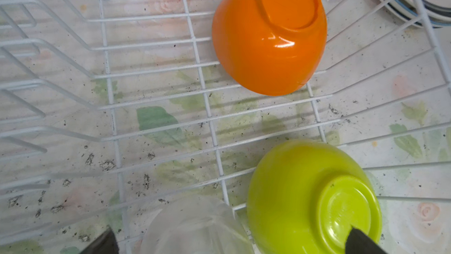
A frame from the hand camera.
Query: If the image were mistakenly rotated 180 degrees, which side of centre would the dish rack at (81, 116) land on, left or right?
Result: Right.
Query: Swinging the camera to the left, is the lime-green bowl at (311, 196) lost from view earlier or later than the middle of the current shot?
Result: Earlier.
